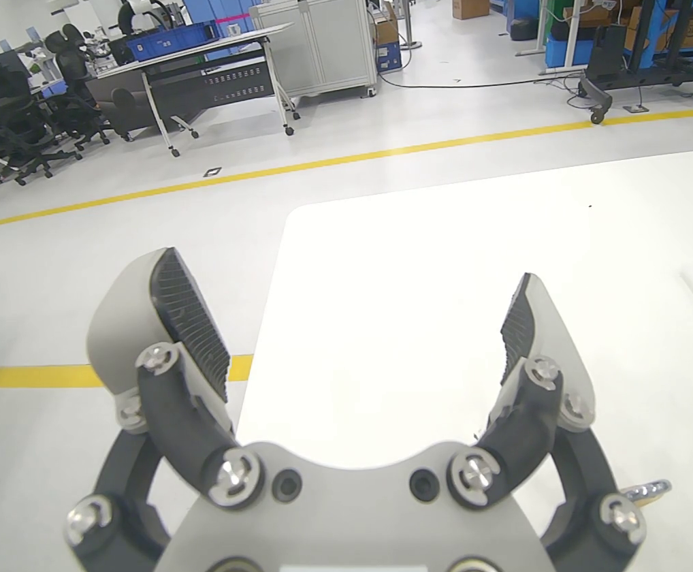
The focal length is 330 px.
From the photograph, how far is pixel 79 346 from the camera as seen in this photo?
1503mm

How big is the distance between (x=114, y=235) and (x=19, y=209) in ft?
5.18

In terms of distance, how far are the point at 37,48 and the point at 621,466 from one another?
5.80 meters

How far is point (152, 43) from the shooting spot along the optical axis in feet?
7.46

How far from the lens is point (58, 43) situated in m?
3.08

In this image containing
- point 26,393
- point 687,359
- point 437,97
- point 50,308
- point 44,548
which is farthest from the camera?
point 437,97

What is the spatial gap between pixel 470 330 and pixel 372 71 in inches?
128.57

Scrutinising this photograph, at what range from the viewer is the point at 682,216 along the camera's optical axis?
1.124 feet

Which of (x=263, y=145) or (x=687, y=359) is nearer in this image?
(x=687, y=359)

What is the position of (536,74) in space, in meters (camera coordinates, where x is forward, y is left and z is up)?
(2.562, -1.661, 1.843)

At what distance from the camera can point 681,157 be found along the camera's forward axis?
1.331 feet

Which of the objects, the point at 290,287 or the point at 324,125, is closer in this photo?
the point at 290,287

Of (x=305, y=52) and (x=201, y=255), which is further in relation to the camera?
(x=305, y=52)

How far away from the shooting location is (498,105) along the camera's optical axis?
2309mm

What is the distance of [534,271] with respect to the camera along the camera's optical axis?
1.117 feet

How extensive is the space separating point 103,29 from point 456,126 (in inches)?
142.54

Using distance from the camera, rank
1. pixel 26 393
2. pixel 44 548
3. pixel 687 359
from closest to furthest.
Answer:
pixel 687 359 → pixel 44 548 → pixel 26 393

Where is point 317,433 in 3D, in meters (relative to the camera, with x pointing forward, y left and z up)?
(0.288, 0.025, -0.126)

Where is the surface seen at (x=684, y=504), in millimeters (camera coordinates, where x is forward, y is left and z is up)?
(197, -229, -151)

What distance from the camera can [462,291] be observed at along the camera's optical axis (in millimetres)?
346

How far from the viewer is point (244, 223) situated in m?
1.91

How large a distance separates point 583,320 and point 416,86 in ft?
10.73

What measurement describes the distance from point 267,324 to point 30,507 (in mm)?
1353
